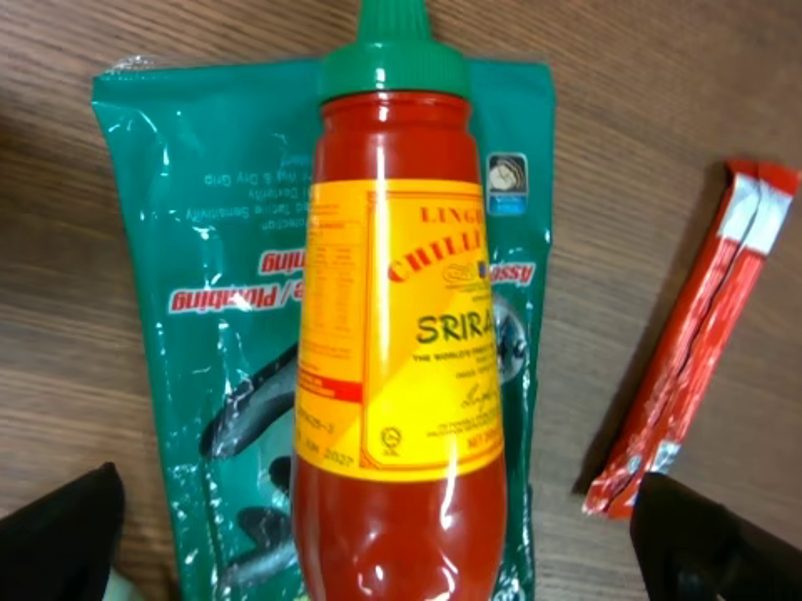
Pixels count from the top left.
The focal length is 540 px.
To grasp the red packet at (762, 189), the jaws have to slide right.
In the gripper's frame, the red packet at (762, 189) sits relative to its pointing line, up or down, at 0.024 m up.
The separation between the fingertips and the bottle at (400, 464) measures 0.035 m.
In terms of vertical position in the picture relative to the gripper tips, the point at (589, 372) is further up.
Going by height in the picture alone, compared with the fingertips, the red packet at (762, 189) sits higher.
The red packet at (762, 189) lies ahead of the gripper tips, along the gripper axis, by 0.133 m.
